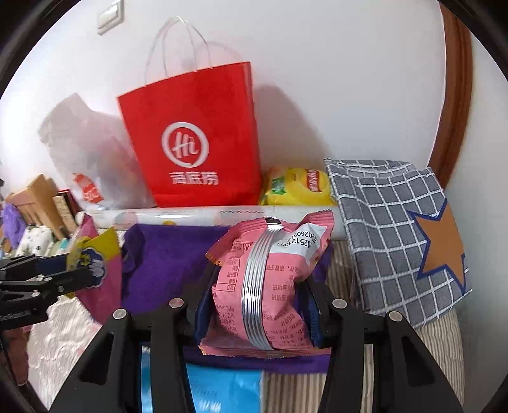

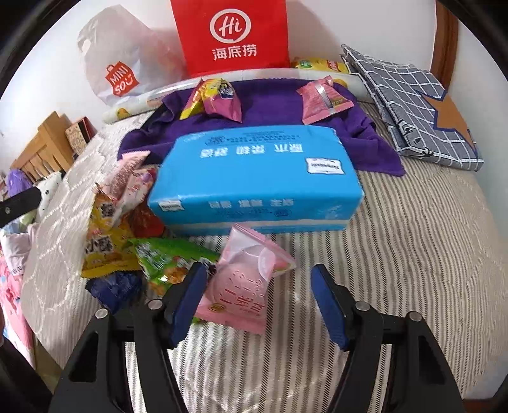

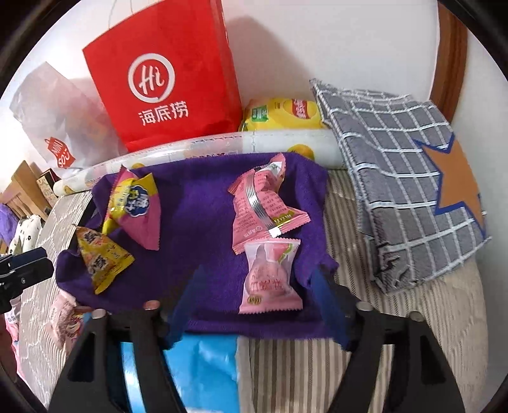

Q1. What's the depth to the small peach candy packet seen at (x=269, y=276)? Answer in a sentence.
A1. The camera is 15.7 cm from the small peach candy packet seen at (x=269, y=276).

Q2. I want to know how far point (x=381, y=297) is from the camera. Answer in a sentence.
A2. I'd estimate 15.9 cm.

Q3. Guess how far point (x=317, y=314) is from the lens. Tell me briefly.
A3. Roughly 13.2 cm from the viewpoint.

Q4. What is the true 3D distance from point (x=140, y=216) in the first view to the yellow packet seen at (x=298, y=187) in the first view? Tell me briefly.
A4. About 31.3 cm apart.

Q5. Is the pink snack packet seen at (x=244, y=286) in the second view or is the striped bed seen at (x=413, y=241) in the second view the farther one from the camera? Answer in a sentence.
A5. The striped bed sits farther back.

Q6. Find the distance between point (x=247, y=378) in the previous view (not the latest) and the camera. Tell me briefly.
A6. 10.6 cm from the camera.

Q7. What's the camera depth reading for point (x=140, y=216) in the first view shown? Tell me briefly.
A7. About 33.2 cm from the camera.

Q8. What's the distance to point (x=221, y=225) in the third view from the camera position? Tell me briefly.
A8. About 22.0 cm from the camera.

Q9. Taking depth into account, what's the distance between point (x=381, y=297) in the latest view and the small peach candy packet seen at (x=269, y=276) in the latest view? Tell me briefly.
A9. Roughly 12.2 cm in a straight line.

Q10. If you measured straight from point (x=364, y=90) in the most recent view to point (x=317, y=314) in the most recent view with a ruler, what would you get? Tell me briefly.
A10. About 38.3 cm.

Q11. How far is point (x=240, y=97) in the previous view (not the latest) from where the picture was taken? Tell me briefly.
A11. Depth: 31.3 cm.

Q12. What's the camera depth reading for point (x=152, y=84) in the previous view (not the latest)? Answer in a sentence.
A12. The camera is 32.8 cm from point (x=152, y=84) in the previous view (not the latest).

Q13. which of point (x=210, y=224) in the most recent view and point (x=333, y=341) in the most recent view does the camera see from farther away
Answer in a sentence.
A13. I think point (x=210, y=224) in the most recent view.

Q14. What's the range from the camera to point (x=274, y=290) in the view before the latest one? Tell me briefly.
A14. Roughly 14.1 cm.

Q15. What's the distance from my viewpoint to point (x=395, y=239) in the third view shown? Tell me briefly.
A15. Somewhere near 14.8 cm.

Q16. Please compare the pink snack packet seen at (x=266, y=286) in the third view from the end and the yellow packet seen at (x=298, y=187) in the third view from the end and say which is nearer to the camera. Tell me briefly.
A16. the pink snack packet

